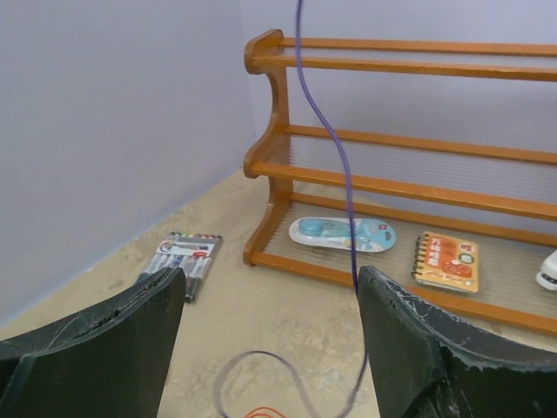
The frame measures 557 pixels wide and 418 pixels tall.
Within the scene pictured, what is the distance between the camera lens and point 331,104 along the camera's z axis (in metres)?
0.708

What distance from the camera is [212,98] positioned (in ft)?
2.386

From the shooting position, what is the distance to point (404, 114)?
25.06 inches

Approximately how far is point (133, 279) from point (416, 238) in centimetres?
44.8

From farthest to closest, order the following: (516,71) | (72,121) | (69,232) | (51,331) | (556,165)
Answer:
(69,232) > (72,121) > (556,165) > (516,71) > (51,331)

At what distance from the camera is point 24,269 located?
1.783ft

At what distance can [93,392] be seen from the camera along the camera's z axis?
0.261 feet

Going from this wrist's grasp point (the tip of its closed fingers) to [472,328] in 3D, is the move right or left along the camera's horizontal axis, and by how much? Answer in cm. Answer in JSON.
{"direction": "right", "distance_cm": 4.9}

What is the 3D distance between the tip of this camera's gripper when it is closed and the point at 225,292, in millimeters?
420

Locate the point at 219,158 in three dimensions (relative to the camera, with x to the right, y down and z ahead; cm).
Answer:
(-12.3, -10.7, 79.3)

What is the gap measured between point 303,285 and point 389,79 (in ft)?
1.213

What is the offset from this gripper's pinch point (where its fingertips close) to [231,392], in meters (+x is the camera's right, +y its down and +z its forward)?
(-0.051, 0.184, 0.280)

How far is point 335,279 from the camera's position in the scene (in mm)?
523

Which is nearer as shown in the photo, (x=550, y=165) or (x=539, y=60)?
(x=539, y=60)

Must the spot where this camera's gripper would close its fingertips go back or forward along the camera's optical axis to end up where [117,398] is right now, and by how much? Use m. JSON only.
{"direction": "back", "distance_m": 0.058}

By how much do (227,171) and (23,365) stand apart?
0.777m

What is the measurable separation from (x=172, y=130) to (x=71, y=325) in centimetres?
62.8

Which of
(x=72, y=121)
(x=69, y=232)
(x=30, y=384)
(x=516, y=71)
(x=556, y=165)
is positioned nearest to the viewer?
(x=30, y=384)

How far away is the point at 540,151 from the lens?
1.606 ft

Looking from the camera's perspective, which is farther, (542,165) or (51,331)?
(542,165)

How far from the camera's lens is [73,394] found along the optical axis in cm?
7.2

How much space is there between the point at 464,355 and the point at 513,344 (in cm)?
1.9

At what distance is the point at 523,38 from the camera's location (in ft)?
1.610

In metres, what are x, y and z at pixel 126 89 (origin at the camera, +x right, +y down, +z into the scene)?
(-0.233, -0.184, 0.581)

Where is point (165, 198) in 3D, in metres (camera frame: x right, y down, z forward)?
(-0.212, -0.020, 0.711)

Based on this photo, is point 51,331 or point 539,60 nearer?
point 51,331

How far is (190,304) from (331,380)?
0.225m
